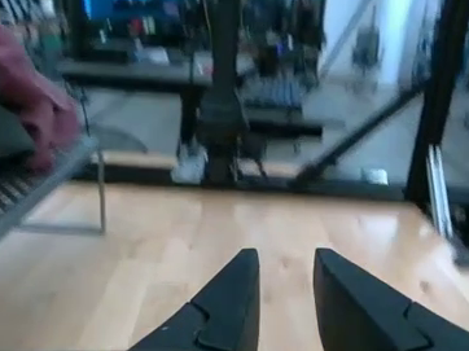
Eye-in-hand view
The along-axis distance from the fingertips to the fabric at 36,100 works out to 29.1cm.
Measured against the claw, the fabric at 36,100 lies left.
